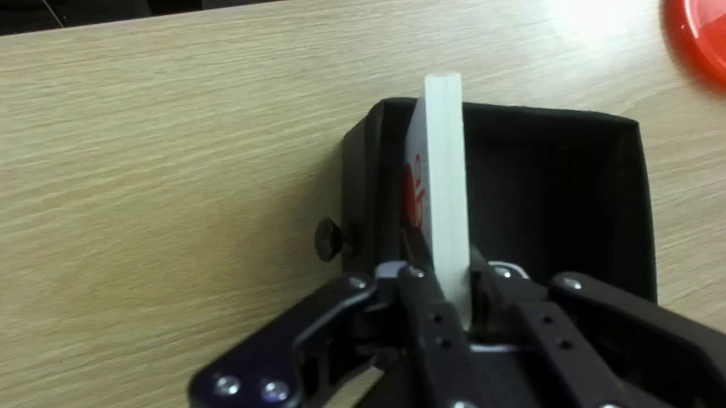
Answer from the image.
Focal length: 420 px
- Would the small round black knob go between two walls 1 inch apart?
- Yes
- Measure the small round black knob for me, longest side.
- 0.9 inches
